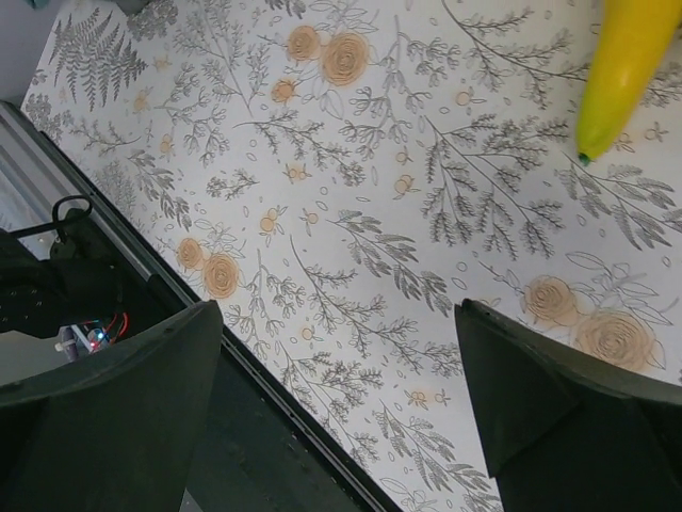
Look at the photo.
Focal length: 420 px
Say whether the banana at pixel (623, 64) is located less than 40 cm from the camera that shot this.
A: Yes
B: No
A: Yes
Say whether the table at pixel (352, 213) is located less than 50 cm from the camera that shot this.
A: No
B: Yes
B: Yes
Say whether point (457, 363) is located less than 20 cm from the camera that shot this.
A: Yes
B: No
B: No
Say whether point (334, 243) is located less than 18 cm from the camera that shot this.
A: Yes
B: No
B: No
